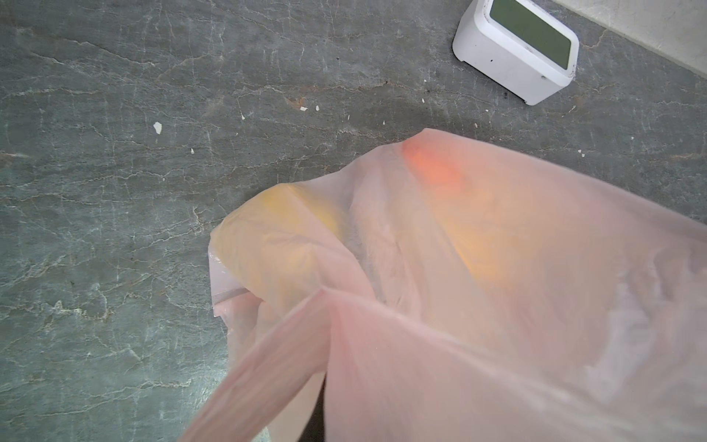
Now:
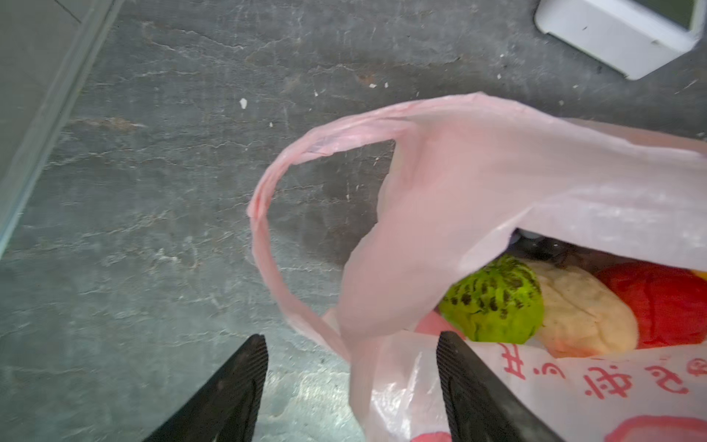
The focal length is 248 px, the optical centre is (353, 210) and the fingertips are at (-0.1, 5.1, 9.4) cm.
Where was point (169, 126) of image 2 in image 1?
[62, 155]
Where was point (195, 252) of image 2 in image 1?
[104, 301]
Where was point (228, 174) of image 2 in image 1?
[142, 208]
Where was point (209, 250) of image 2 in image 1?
[123, 296]
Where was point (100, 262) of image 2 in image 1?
out of view
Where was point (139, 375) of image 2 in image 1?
out of view
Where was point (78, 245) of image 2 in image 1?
out of view
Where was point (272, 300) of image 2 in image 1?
[202, 341]
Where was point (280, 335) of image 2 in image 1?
[212, 377]
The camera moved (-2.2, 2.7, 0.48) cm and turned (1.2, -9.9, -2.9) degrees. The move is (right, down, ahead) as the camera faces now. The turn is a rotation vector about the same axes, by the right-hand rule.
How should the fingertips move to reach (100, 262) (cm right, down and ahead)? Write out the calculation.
Match in image 1: out of view, so can't triangulate
Estimated depth ≈ 21.4 cm
Right of the camera ≈ -22.0 cm
Down from the camera ≈ 4.2 cm
From the fingertips = (right, down, depth) − fingertips = (-22.0, 4.2, 21.4) − (-0.1, 5.1, 9.4) = (-21.9, -0.9, 12.0) cm
Is that point where the fingertips would close? no
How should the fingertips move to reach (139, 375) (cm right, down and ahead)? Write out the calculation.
Match in image 1: out of view, so can't triangulate
Estimated depth ≈ 20.3 cm
Right of the camera ≈ -17.6 cm
Down from the camera ≈ 12.7 cm
From the fingertips = (right, down, depth) − fingertips = (-17.6, 12.7, 20.3) − (-0.1, 5.1, 9.4) = (-17.5, 7.6, 10.9) cm
Is that point where the fingertips would close? no
